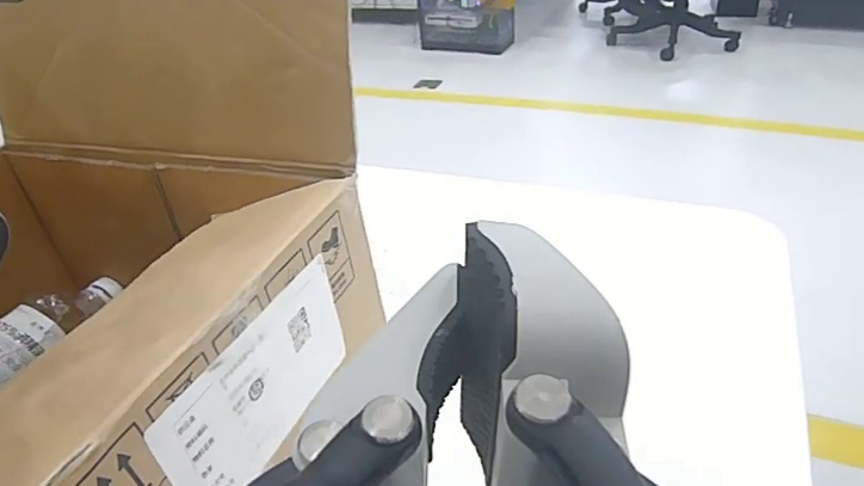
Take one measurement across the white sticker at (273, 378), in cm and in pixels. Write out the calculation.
Actual span ≈ 12.0 cm
Edge pixels: (172, 483), (336, 313)
Span in the image = sqrt((336 - 172)^2 + (483 - 313)^2) = 236 px
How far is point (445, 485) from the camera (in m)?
0.362
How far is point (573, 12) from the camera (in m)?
3.512
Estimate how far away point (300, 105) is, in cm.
32.1
